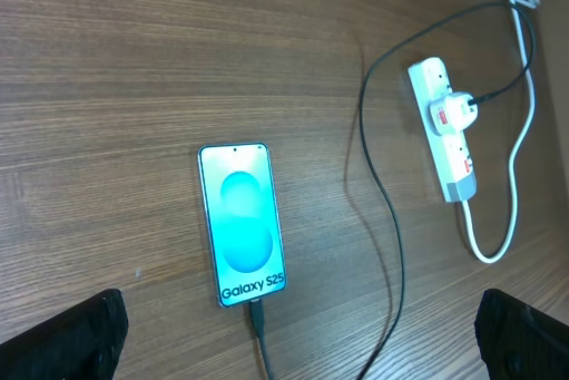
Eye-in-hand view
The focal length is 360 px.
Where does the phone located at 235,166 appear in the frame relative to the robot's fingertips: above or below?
The phone located at 235,166 appears above the robot's fingertips in the frame.
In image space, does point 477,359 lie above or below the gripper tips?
In the frame, point 477,359 is below the gripper tips.
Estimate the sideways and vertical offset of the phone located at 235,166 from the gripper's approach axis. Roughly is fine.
Move the gripper 0.06 m to the left and 0.06 m down.
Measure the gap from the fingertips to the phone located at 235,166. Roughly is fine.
I'd put it at 0.25 m.
